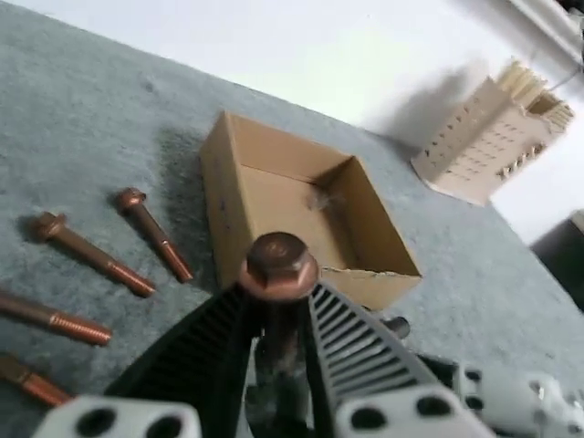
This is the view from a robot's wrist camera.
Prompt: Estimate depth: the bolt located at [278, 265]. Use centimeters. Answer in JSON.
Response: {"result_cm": 11.1}

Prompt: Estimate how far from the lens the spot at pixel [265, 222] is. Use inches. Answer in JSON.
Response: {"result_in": 14.2}

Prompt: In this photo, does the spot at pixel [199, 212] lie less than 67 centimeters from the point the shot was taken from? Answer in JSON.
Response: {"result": true}

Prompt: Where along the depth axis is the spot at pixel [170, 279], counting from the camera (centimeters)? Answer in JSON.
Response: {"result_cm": 26.9}

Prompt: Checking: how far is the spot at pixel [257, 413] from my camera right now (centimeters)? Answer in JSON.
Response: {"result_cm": 13.0}

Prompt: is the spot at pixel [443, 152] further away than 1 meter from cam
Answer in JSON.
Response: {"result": false}

